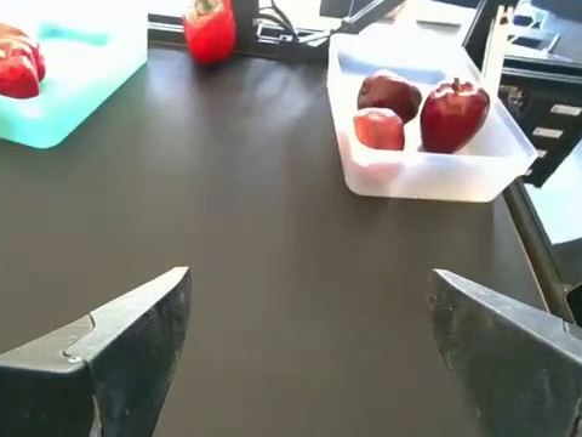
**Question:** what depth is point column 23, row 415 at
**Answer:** Maybe 0.049 metres.

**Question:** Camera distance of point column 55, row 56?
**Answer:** 0.541 metres from the camera.

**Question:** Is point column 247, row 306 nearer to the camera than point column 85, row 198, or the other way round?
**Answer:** Point column 247, row 306 is closer to the camera.

